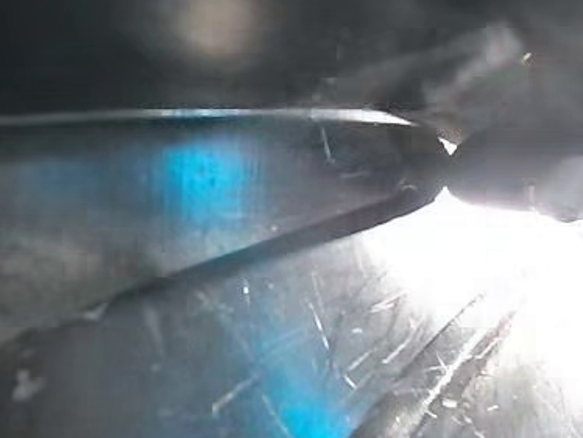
camera depth of the point at x=173, y=340: 10 cm
the point at x=435, y=94 / the point at x=130, y=318 distance: 8 cm
Distance (the point at x=173, y=340, the point at x=123, y=356): 1 cm
